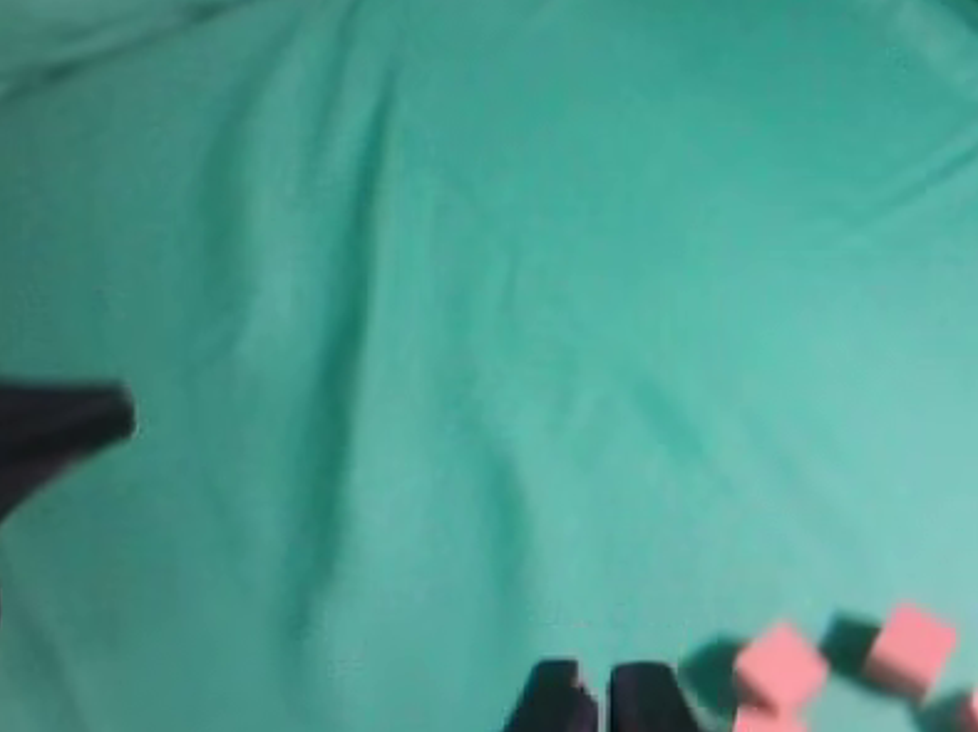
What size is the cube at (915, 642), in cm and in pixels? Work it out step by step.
Actual size ≈ 3.7 cm
Edge pixels: (889, 688), (930, 617)
Apparent size = √((930 - 889)² + (688 - 617)²) = 82 px
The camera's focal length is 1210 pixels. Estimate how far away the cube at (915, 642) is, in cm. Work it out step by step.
Distance = focal length × actual size / apparent size = 1210 × 3.7 / 82 = 54.6 cm
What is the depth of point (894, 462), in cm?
62.4
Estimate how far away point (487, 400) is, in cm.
65.3
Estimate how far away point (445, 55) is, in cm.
81.9
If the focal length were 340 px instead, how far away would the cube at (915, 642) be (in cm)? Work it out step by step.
Distance = focal length × actual size / apparent size = 340 × 3.7 / 82 = 15.3 cm
